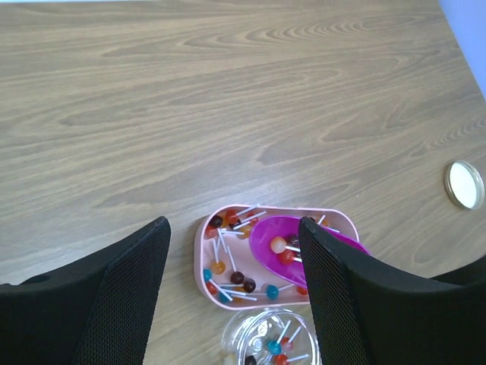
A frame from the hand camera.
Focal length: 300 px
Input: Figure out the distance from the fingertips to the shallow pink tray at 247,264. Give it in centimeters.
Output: I'd put it at 20.0 cm.
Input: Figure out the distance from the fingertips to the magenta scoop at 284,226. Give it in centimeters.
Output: I'd put it at 14.8 cm.
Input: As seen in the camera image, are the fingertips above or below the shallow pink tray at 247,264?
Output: The fingertips appear above the shallow pink tray at 247,264 in the camera image.
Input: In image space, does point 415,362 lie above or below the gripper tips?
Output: Point 415,362 appears below the gripper tips in the image.
